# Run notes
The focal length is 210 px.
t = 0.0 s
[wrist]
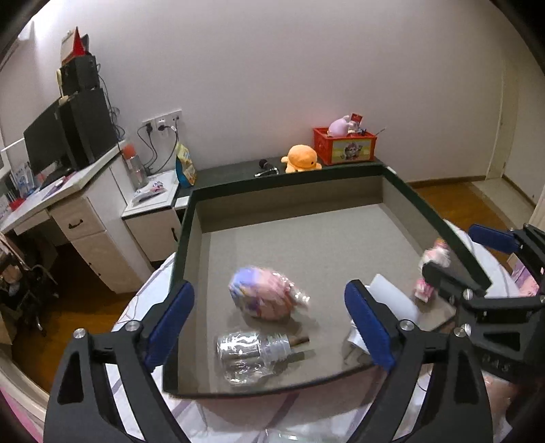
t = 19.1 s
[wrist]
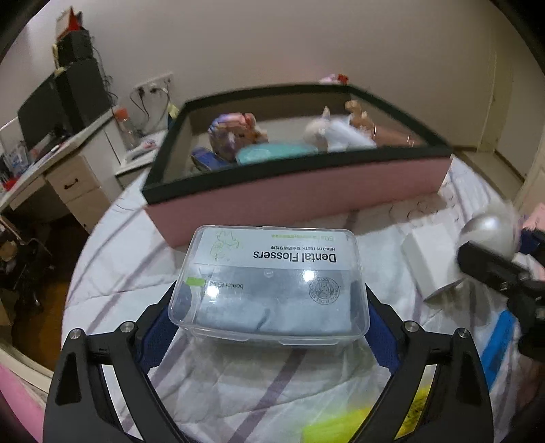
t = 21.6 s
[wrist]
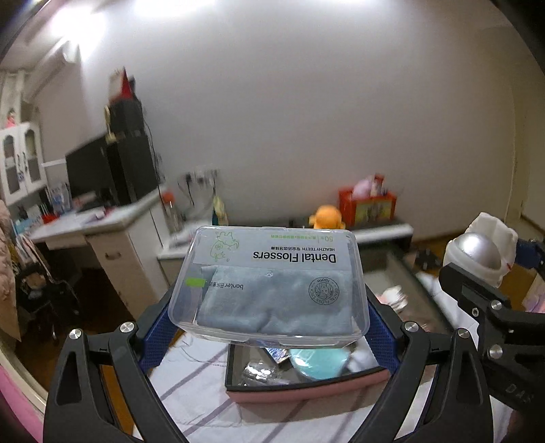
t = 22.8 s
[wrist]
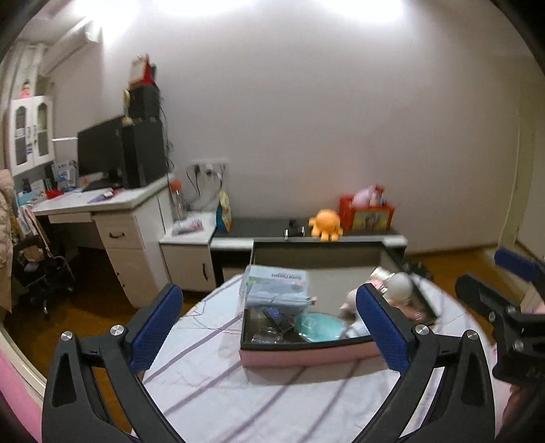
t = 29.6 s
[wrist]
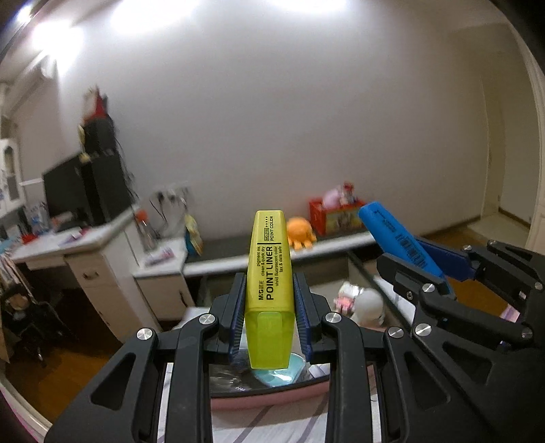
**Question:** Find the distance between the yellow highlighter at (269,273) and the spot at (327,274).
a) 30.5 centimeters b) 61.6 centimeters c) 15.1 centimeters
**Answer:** a

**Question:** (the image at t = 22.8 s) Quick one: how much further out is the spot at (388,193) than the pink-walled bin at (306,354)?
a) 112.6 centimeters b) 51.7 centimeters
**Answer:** a

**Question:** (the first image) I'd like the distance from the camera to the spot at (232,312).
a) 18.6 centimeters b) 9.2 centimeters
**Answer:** a

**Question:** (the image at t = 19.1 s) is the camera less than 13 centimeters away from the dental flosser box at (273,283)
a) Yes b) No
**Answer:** a

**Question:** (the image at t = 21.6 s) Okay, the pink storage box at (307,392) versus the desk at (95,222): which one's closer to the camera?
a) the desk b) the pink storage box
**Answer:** b

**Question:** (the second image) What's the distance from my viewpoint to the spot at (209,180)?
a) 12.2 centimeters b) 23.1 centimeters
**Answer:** a

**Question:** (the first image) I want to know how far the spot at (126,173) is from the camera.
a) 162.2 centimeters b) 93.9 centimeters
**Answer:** b

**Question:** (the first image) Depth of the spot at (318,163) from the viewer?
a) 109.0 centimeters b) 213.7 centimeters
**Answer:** a

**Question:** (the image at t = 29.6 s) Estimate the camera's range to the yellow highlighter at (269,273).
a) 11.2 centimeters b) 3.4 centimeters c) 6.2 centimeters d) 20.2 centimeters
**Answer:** a

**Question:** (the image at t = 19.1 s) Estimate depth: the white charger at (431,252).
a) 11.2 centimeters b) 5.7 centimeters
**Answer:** a

